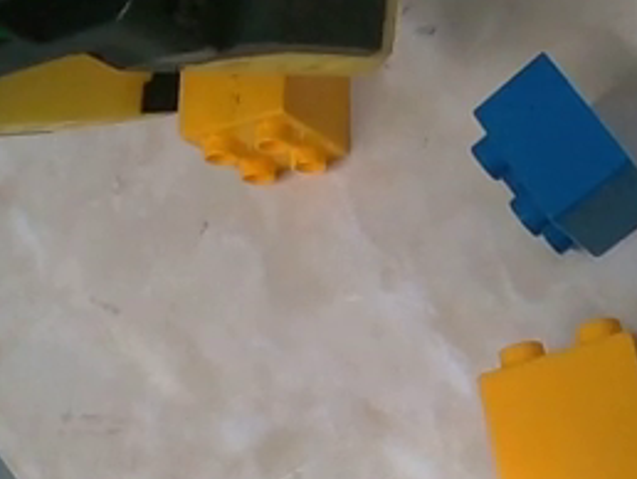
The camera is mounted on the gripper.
Quick check: width of the blue lego at (578, 193)? No need to be exact.
Answer: roughly 1 inch
Tell me how far into the scene the blue lego at (578, 193) sits, measured from the camera. No need to be exact.
Answer: roughly 7 inches
